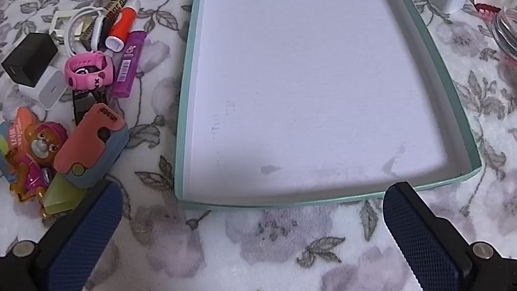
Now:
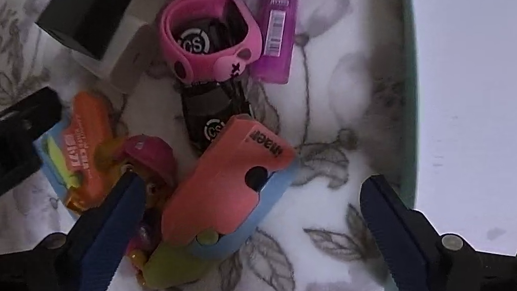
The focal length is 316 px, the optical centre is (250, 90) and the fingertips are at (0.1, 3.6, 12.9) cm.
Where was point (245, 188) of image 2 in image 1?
[97, 139]
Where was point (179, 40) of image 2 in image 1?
[73, 73]
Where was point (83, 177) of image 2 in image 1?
[16, 149]
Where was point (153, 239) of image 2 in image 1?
[50, 178]
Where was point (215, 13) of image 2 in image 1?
[95, 63]
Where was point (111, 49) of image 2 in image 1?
[40, 82]
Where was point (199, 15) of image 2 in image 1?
[86, 64]
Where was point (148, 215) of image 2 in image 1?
[49, 164]
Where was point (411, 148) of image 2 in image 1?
[181, 119]
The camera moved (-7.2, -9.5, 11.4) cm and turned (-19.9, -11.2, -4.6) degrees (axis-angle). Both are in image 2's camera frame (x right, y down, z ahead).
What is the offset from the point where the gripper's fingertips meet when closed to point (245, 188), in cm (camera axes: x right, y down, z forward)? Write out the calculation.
In image 1: (97, 139)
Lens distortion: large, but it has little effect on this depth
Corrected for the turn = (97, 139) rotated by (19.9, 11.2, 4.6) degrees = (168, 19)
Disparity in y = 19 - 188 = -169 px
Pixels from centre = 19 - 90 = -71 px
Depth = (focal length * move down - pixels from centre * move ahead) / disparity = (316 * (-9.5) - (-71) * 11.4) / (-169) = (-3002 - (-809.4)) / (-169) = -2192.6 / (-169) = 13.0 cm
Right of the camera ~ -0.2 cm
Down from the camera ~ 4.2 cm
From the fingertips = (right, down, depth) - fingertips = (-0.2, 4.2, 13.0) - (0.1, 3.6, 12.9) = (-0.3, 0.6, 0.1) cm
Between the fingers? yes
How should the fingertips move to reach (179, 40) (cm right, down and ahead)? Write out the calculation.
In image 1: (73, 73)
Lens distortion: large, but it has little effect on this depth
Corrected for the turn = (73, 73) rotated by (19.9, 11.2, 4.6) degrees = (142, -50)
Disparity in y = -50 - 40 = -90 px
Pixels from centre = -50 - 90 = -140 px
Depth = (focal length * move down - pixels from centre * move ahead) / disparity = (316 * (-9.5) - (-140) * 11.4) / (-90) = (-3002 - (-1596)) / (-90) = -1406 / (-90) = 15.6 cm
Right of the camera = (x - centre x) * depth / focal length = (179 - 250) * 15.6 / 316 = -3.5 cm
Down from the camera = (y - centre y) * depth / focal length = (40 - 90) * 15.6 / 316 = -2.5 cm
From the fingertips = (right, down, depth) - fingertips = (-3.5, -2.5, 15.6) - (0.1, 3.6, 12.9) = (-3.6, -6.1, 2.7) cm
Between the fingers? no
